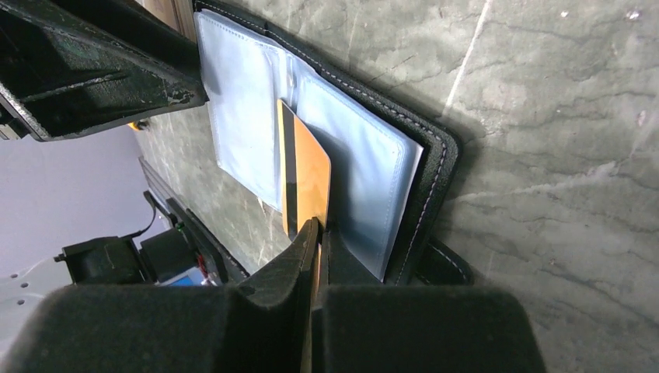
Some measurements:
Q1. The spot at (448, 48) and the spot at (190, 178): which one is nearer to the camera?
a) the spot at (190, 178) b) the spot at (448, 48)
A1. b

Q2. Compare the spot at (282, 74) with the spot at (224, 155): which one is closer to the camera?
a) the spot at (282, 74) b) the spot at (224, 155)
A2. a

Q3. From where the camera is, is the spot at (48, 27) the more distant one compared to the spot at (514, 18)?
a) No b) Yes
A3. b

